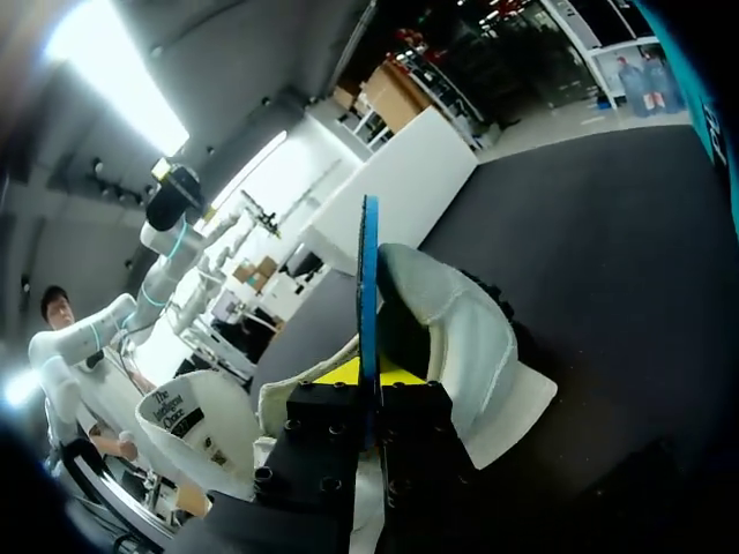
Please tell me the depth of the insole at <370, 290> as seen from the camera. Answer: 90 mm
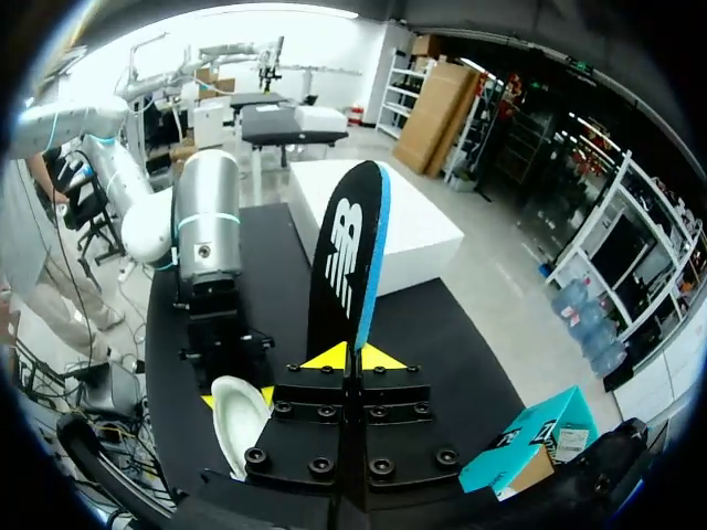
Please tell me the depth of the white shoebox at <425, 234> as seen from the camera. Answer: 453 mm
